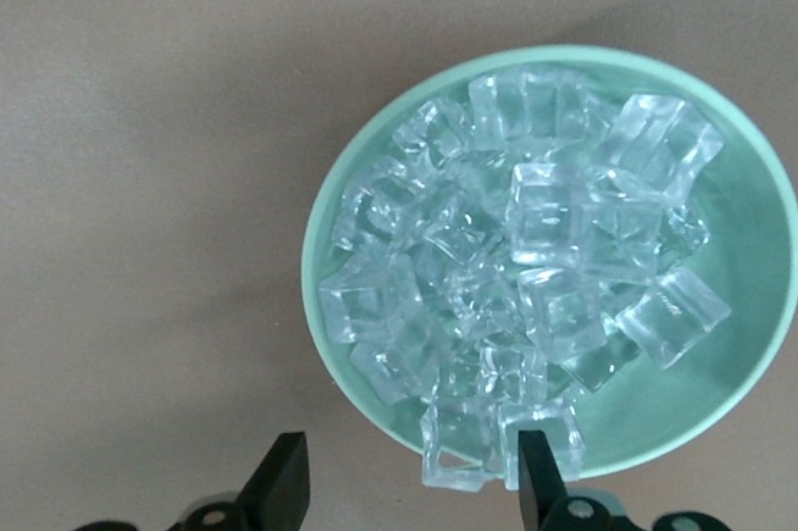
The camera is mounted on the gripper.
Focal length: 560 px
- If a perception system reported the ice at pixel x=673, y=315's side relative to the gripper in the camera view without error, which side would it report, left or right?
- right
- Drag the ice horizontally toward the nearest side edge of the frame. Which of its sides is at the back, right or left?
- left
